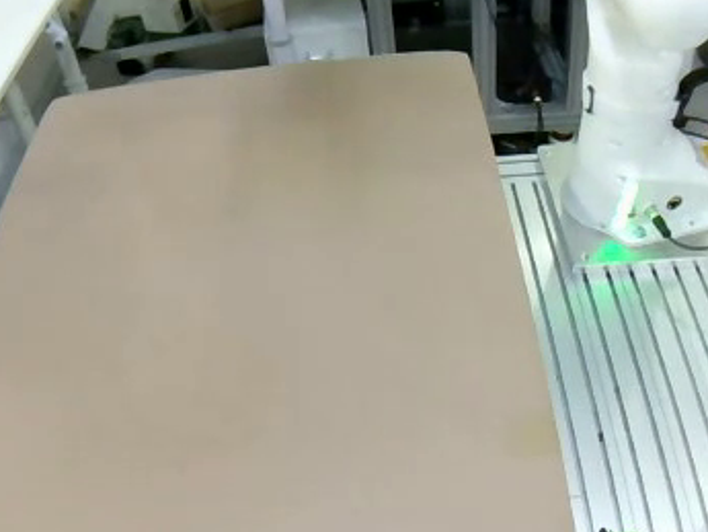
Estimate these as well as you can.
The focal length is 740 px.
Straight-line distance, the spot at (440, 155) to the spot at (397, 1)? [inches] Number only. 79.6
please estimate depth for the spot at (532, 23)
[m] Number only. 2.599
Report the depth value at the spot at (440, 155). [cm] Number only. 85.2
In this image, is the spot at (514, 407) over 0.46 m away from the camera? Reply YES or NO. YES.
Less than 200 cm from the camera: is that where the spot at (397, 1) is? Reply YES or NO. NO.
